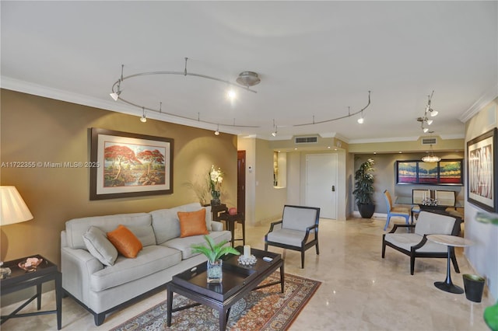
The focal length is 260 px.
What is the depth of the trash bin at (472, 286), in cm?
294.5
